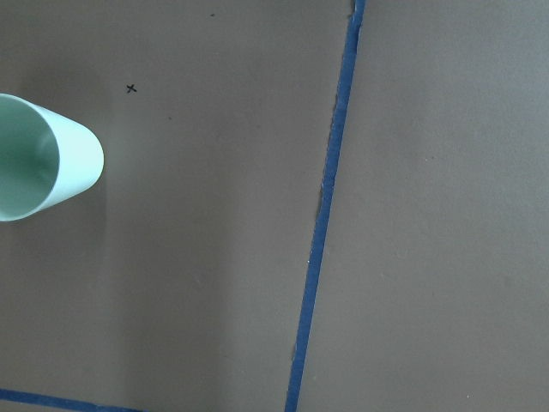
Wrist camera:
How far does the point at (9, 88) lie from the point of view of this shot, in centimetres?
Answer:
The depth is 31.0 centimetres.
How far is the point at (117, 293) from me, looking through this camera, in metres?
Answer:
Approximately 0.328 metres.
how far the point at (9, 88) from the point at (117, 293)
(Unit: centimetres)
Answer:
Looks like 18.4 centimetres.
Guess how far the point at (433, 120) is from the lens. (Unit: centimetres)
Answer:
About 31.0 centimetres from the camera.
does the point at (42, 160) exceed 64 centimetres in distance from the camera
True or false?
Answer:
false
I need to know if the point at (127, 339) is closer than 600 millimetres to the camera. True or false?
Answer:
true
